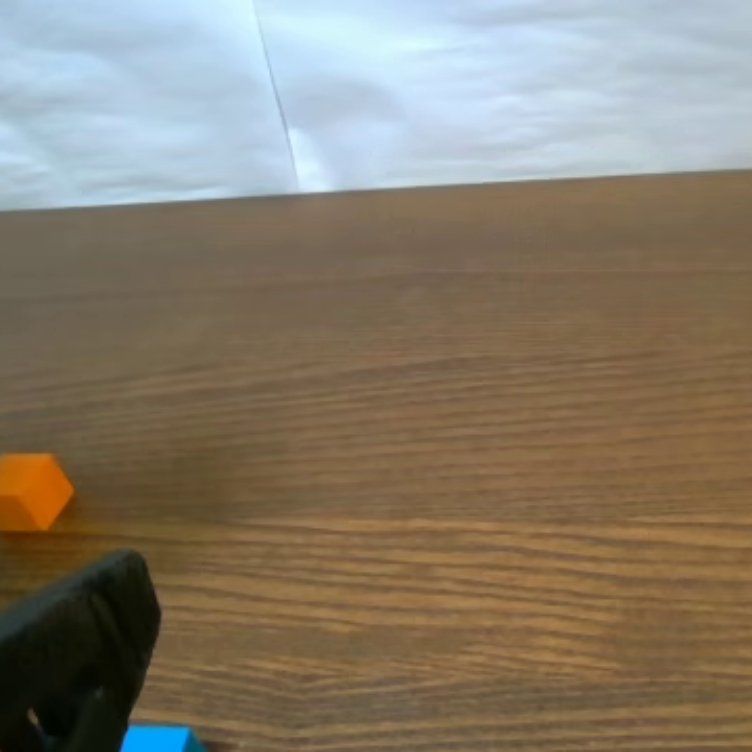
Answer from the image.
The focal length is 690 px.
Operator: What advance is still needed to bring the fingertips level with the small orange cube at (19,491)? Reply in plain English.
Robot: The along-axis distance from the fingertips to the small orange cube at (19,491) works out to 171 millimetres.
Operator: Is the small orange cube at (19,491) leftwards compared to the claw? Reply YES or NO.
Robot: YES
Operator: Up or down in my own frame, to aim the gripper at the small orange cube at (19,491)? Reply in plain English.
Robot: To aim directly at the small orange cube at (19,491), the end effector must shift, in its own frame, down.
